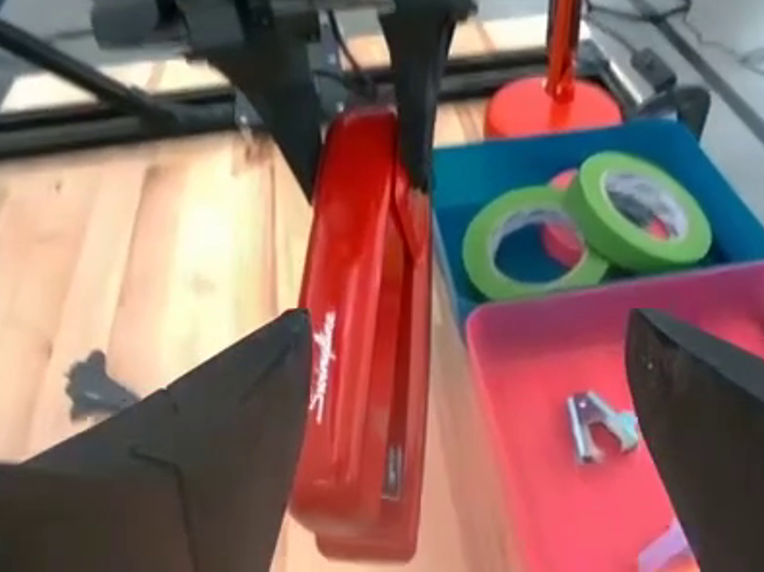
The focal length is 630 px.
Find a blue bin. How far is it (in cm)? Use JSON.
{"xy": [487, 167], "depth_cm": 58.4}
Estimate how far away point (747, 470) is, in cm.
7.4
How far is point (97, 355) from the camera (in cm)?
45.3
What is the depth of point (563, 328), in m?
0.47
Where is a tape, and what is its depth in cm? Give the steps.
Position in the image: (638, 216)
Edges: (576, 176), (701, 258)
Size in the image = √((701 − 576)² + (258 − 176)²) = 149 px
Physical size ≈ 11.6 cm
Distance from the camera = focal length × physical size / size in the image = 630 × 11.6 / 149 = 49.0 cm
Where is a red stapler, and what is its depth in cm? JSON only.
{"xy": [367, 264], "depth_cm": 22.3}
